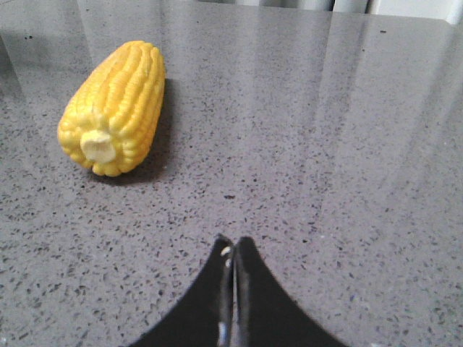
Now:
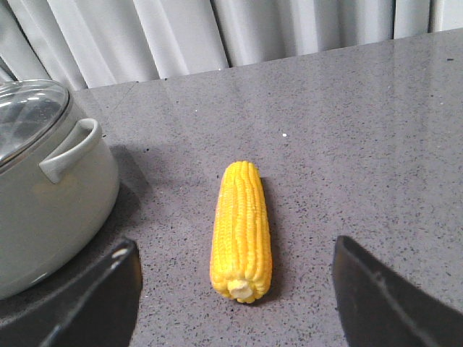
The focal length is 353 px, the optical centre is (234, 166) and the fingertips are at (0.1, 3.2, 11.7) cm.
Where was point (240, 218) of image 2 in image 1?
[123, 72]
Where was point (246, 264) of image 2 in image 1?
[114, 111]
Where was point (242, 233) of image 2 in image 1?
[120, 82]
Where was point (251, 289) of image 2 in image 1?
[115, 149]
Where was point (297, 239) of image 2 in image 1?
[195, 132]
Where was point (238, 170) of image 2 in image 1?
[137, 44]
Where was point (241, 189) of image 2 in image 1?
[136, 54]
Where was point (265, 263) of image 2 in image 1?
[143, 122]
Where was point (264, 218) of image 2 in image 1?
[157, 90]
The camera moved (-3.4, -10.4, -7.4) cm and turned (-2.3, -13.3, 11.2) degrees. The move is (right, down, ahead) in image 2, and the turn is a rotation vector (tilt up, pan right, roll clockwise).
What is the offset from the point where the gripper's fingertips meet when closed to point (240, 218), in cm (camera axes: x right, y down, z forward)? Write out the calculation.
In image 1: (123, 72)
Lens distortion: small
Corrected for the turn = (123, 72) rotated by (2.3, 13.3, -11.2) degrees = (191, 76)
Shift in y = 76 - 218 = -142 px
Pixels from centre = 76 - 166 = -90 px
Depth = (focal length * move down - pixels from centre * move ahead) / shift = (353 * (-10.4) - (-90) * (-7.4)) / (-142) = (-3671.2 - 666) / (-142) = -4337.2 / (-142) = 30.5 cm
Right of the camera = (x - centre x) * depth / focal length = (240 - 234) * 30.5 / 353 = 0.5 cm
Down from the camera = (y - centre y) * depth / focal length = (218 - 166) * 30.5 / 353 = 4.5 cm
Offset = (right, down, depth) - fingertips = (0.5, 4.5, 30.5) - (0.1, 3.2, 11.7) = (0.4, 1.3, 18.8) cm
Would the fingertips close on that exact spot? no
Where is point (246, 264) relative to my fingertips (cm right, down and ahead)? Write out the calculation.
In image 1: (114, 111)
Lens distortion: small
Corrected for the turn = (114, 111) rotated by (2.3, 13.3, -11.2) degrees = (190, 115)
Shift in y = 115 - 264 = -149 px
Pixels from centre = 115 - 166 = -51 px
Depth = (focal length * move down - pixels from centre * move ahead) / shift = (353 * (-10.4) - (-51) * (-7.4)) / (-149) = (-3671.2 - 377.4) / (-149) = -4048.6 / (-149) = 27.2 cm
Right of the camera = (x - centre x) * depth / focal length = (246 - 234) * 27.2 / 353 = 0.9 cm
Down from the camera = (y - centre y) * depth / focal length = (264 - 166) * 27.2 / 353 = 7.6 cm
Offset = (right, down, depth) - fingertips = (0.9, 7.6, 27.2) - (0.1, 3.2, 11.7) = (0.8, 4.4, 15.5) cm
Would the fingertips close on that exact spot? no
